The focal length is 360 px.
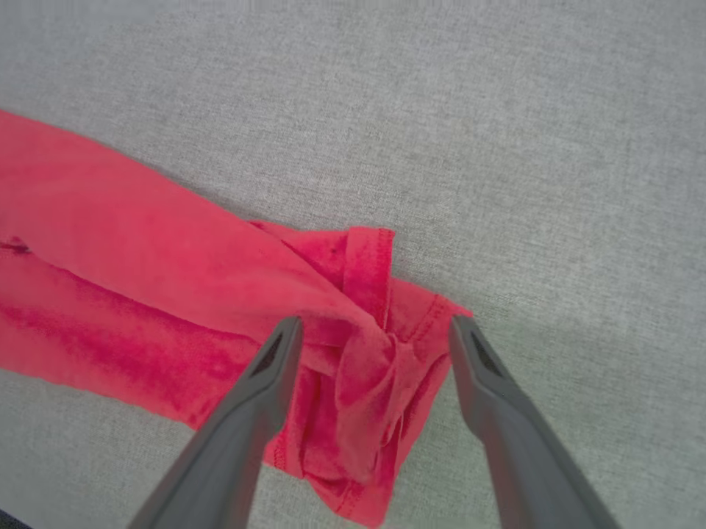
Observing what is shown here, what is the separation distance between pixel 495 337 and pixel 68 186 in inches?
8.25

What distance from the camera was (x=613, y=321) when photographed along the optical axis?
14.7cm

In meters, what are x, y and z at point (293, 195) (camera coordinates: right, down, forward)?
(-0.029, -0.033, 0.175)

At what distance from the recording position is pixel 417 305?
15.0cm

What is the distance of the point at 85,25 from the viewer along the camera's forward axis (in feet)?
0.729

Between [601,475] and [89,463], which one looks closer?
[601,475]

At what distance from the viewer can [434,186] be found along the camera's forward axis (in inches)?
6.61

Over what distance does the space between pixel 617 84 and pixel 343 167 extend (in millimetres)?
142

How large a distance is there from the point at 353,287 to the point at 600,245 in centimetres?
11.0

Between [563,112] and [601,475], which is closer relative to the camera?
[601,475]

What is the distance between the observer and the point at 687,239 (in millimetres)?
150

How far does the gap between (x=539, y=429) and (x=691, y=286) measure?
0.135m

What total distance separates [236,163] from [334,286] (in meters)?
0.084

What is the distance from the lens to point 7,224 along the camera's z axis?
18.2 cm

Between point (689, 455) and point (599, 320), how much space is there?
0.062 m

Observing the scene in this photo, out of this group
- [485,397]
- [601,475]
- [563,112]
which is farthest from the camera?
[563,112]

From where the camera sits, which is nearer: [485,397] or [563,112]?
[485,397]

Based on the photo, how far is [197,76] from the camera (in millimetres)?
198

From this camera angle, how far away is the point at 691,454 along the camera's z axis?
0.438 ft

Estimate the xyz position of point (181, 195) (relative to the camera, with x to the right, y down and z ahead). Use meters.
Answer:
(-0.079, -0.031, 0.168)

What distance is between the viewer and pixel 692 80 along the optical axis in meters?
0.169

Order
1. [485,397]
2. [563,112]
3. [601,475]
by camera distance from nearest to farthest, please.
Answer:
[485,397]
[601,475]
[563,112]

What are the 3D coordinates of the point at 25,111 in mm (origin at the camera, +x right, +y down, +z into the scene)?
(-193, -91, 212)
